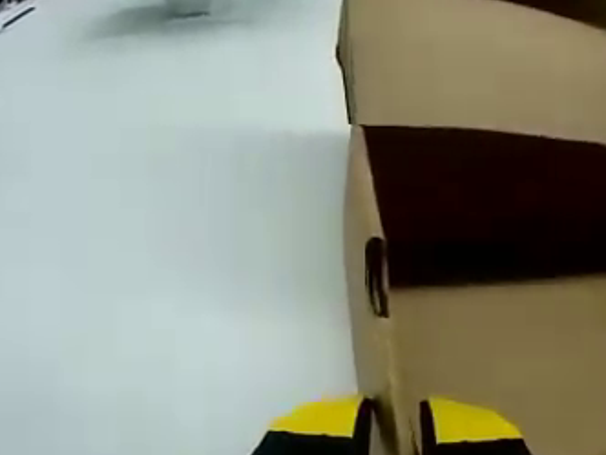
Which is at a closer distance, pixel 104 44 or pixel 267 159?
pixel 267 159

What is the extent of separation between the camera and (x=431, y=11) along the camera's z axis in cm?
19.8

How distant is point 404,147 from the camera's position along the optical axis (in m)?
0.161

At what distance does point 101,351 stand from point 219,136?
0.632 ft

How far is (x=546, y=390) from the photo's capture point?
14.9 cm

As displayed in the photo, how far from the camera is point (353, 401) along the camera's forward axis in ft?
0.331

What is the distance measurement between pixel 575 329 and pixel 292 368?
154 mm

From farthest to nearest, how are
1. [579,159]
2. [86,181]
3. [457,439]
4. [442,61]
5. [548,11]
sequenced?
[86,181]
[548,11]
[442,61]
[579,159]
[457,439]

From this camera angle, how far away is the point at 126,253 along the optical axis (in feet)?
0.776

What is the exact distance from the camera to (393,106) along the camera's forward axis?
173mm

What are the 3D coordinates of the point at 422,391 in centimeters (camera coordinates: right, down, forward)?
(5.1, 7.5, 15.7)

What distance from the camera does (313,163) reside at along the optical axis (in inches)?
11.25

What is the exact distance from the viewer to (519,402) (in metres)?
0.148

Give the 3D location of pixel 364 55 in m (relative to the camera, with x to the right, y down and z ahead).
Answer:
(0.029, -0.090, 0.186)

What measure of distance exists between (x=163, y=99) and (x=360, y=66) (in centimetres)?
24.7

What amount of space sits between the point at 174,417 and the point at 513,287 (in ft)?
0.629

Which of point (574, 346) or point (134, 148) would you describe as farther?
point (134, 148)
